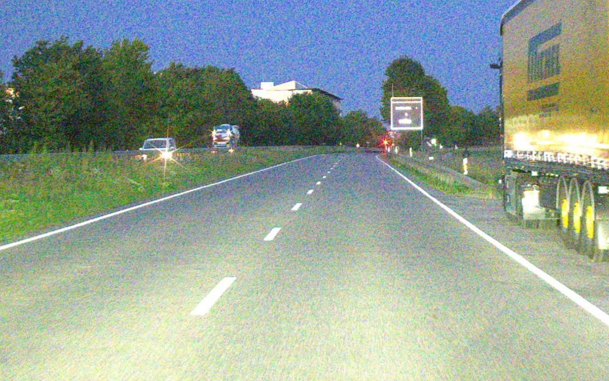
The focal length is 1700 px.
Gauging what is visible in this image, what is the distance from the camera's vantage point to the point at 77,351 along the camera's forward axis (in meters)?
12.1

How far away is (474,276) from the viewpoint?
19.2 m

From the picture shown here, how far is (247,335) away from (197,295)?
3.52 metres

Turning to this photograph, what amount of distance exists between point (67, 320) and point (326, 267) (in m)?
6.51

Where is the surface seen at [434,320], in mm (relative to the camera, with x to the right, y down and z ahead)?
(1102, 1096, 14365)

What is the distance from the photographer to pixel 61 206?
30.8 m

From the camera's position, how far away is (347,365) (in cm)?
1145

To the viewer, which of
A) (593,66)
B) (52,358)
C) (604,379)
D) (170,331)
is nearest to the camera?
(604,379)

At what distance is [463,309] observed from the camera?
15445 mm

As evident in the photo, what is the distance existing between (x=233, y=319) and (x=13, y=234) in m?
11.8

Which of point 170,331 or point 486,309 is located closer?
point 170,331

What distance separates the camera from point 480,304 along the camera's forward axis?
1580 centimetres

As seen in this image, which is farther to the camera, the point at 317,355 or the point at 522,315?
the point at 522,315

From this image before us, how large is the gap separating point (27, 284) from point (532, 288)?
5.27 meters

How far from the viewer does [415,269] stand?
19951 millimetres

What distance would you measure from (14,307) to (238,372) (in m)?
4.88

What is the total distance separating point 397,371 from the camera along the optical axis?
1120cm

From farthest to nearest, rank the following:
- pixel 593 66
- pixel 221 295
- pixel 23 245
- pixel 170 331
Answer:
1. pixel 23 245
2. pixel 593 66
3. pixel 221 295
4. pixel 170 331

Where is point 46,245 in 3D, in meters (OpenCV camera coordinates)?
(-3.65, 0.77, 24.22)

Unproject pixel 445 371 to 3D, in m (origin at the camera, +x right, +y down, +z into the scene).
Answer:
(0.93, 1.18, 11.16)

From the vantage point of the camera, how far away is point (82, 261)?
21.0 meters

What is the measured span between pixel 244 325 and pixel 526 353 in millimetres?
2728

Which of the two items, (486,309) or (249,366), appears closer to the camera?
(249,366)
